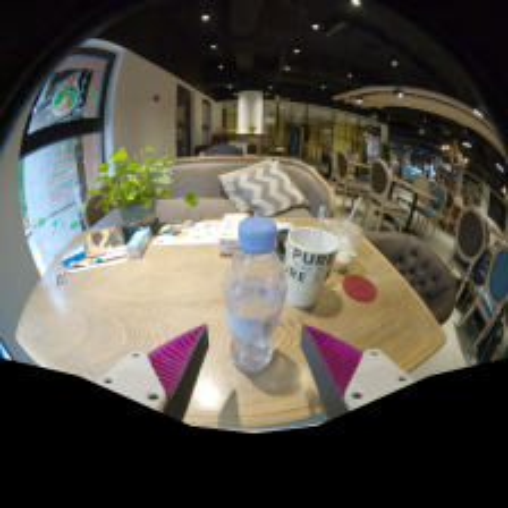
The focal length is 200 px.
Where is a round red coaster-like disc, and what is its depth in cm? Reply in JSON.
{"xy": [359, 289], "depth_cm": 40.7}
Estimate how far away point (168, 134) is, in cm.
261.1
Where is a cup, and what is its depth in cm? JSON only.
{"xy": [311, 252], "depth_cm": 29.2}
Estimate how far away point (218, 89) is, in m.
4.131
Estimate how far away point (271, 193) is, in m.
1.271
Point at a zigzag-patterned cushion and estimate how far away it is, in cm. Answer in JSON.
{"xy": [268, 191], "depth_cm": 127.2}
